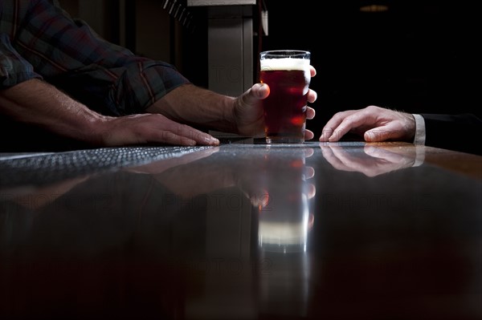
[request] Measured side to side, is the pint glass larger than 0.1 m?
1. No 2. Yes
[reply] 1
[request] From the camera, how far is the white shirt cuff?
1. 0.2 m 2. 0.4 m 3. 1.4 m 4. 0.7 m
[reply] 3
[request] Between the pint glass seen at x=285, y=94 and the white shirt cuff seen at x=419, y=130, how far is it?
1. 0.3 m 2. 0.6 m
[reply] 1
